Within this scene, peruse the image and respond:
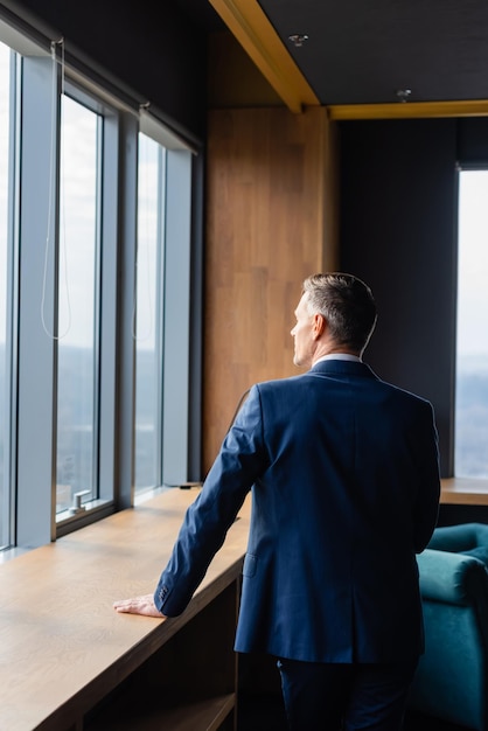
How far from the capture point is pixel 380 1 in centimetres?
338

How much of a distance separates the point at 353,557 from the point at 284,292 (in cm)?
291

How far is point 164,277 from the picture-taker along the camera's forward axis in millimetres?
4918

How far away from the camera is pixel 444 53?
3.95m

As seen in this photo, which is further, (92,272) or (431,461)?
(92,272)

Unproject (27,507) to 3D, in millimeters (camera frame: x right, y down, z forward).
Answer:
(-739, 484, 3299)

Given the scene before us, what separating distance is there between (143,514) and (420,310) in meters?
2.42

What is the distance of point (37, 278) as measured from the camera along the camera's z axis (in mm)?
3258

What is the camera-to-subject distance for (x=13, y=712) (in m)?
1.81

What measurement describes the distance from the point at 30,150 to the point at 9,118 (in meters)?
0.12

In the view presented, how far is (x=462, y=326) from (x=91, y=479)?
2.65 m

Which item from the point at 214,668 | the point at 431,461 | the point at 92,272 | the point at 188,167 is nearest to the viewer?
the point at 431,461

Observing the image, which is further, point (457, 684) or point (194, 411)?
point (194, 411)

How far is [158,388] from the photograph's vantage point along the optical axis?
487 centimetres

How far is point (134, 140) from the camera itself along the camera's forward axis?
398 centimetres

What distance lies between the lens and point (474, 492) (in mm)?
5145

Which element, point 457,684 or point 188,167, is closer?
point 457,684

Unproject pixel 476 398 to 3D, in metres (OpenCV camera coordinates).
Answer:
(1.35, 0.19, 5.62)

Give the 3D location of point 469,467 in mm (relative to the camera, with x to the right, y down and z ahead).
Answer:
(1314, 594, 5621)

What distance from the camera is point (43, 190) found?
3.25 metres

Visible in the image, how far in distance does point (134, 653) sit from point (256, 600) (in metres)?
0.35

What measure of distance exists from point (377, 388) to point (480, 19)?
2.05 metres

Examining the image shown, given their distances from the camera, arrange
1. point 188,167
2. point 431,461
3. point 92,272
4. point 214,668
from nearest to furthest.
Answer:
point 431,461, point 214,668, point 92,272, point 188,167
